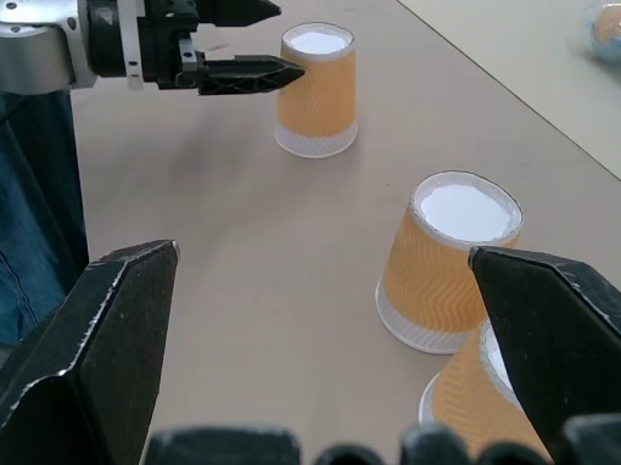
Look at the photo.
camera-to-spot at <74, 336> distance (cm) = 6.0
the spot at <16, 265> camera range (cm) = 76.8
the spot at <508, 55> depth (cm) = 52.6
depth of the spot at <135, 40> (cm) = 30.0
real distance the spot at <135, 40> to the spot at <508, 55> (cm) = 40.2
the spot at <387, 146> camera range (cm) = 41.0
